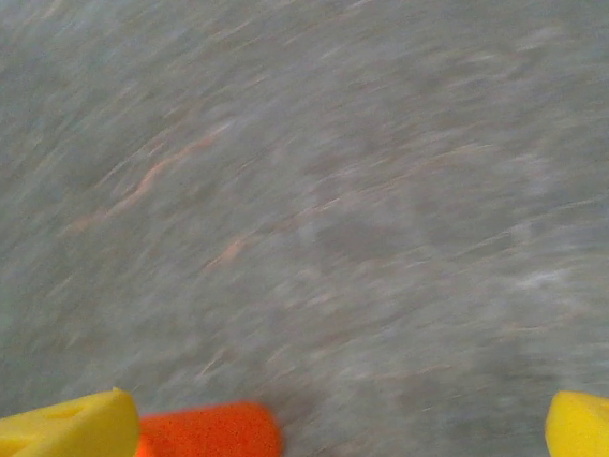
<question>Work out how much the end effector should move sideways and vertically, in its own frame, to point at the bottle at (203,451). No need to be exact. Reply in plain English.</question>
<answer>The in-plane displacement from the gripper axis to the bottle at (203,451) amounts to 0.07 m left and 0.10 m down.</answer>
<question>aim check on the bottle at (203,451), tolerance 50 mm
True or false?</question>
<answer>False</answer>
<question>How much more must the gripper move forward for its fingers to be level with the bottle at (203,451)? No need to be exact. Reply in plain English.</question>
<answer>The approach depth from the fingertips to the bottle at (203,451) is about 0.07 m.</answer>
